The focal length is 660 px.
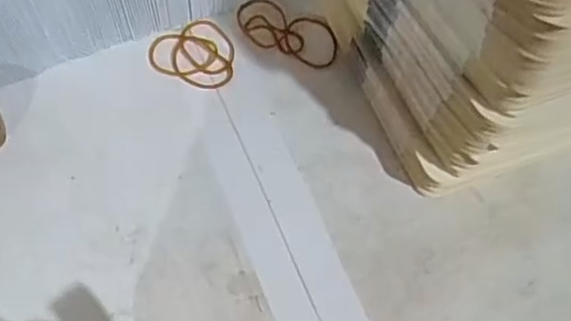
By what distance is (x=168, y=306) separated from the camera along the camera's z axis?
1.158 feet

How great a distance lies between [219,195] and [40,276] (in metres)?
0.109

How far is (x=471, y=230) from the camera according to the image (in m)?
0.382

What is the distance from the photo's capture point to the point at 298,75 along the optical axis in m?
0.417

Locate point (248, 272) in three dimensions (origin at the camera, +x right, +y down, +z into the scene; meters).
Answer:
(-0.021, 0.062, 0.362)

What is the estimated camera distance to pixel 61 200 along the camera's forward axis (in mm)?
369

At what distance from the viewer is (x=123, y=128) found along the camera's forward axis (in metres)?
0.392

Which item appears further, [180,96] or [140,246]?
[180,96]

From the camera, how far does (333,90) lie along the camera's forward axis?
416mm

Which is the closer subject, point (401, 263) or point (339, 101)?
point (401, 263)

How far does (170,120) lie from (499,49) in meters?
0.195

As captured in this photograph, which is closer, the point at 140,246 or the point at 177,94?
the point at 140,246

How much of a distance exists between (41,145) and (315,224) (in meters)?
0.167

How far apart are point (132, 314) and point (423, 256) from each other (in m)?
0.164

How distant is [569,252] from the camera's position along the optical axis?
381 mm

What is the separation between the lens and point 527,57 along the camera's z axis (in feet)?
0.889

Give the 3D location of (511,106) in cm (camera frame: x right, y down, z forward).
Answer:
(9.8, -2.3, 29.6)

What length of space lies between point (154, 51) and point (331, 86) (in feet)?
0.370

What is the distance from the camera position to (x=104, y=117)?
39.4 cm

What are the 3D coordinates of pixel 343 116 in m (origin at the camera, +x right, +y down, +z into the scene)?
(0.035, -0.027, 0.408)

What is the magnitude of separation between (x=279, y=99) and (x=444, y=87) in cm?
11.0
